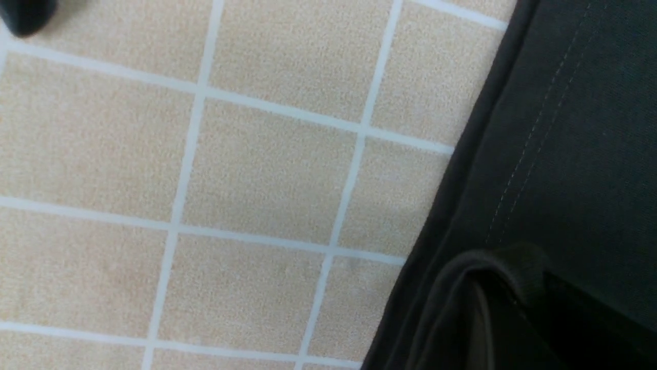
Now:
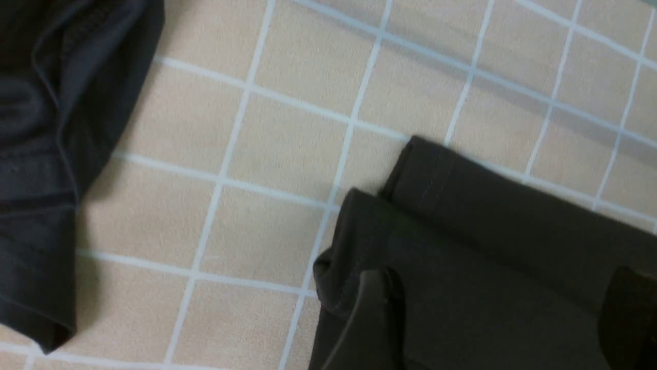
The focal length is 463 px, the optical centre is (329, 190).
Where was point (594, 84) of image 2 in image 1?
out of view
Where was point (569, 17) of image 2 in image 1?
out of view
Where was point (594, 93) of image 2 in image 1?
out of view
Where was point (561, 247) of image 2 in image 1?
out of view
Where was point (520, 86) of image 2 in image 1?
out of view
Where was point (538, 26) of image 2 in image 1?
out of view
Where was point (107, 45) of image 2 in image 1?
out of view
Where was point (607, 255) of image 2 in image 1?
out of view
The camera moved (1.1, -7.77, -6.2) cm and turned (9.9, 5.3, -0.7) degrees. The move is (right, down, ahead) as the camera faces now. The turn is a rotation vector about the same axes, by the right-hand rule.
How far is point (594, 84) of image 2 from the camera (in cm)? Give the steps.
In image 1: out of view, so can't triangulate
Depth by eye: about 25.8 cm
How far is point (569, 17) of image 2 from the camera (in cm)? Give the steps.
In image 1: out of view, so can't triangulate
Depth by eye: about 25.1 cm
